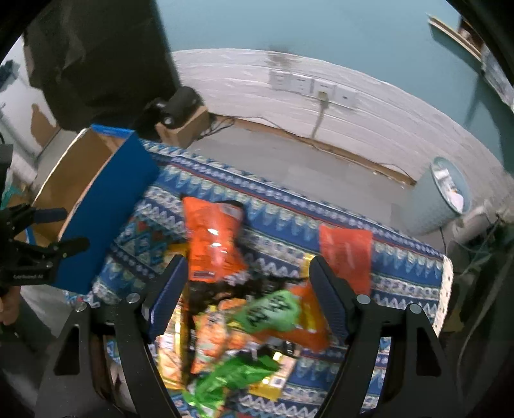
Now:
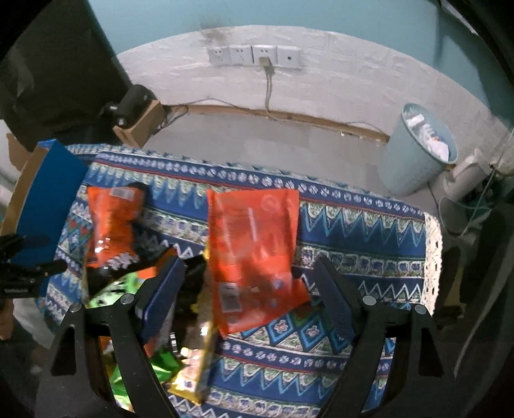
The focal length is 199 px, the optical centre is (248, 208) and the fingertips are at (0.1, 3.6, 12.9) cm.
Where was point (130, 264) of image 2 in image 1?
[247, 281]
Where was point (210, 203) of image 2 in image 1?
[322, 235]
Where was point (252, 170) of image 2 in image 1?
[341, 211]
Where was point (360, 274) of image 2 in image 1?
[401, 294]
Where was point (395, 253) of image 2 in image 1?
[423, 282]
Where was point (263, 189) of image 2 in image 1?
[351, 229]
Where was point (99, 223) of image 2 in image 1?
[216, 239]
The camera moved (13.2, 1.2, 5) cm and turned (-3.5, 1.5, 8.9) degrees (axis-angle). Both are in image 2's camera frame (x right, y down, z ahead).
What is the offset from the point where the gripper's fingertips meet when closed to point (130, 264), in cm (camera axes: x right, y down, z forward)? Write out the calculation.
In image 1: (247, 281)
Lens distortion: too large to triangulate
Depth by eye ≈ 18.4 cm
Right of the camera ≈ -13.0 cm
Down from the camera ≈ 6.2 cm
From the fingertips = (right, down, depth) - fingertips = (-13.0, 6.2, 18.4) - (0.1, 3.6, 12.9) = (-13.1, 2.6, 5.5) cm
Is that point where the fingertips would close? no
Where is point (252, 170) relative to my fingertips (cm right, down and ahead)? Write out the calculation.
In image 1: (341, 211)
Lens distortion: too large to triangulate
Depth by eye ≈ 24.2 cm
Right of the camera = (x - centre x) * depth / focal length = (252 - 248) * 24.2 / 199 = 0.5 cm
Down from the camera = (y - centre y) * depth / focal length = (170 - 208) * 24.2 / 199 = -4.6 cm
From the fingertips = (right, down, depth) - fingertips = (0.5, -4.6, 24.2) - (0.1, 3.6, 12.9) = (0.4, -8.2, 11.3) cm
Is that point where the fingertips would close? no
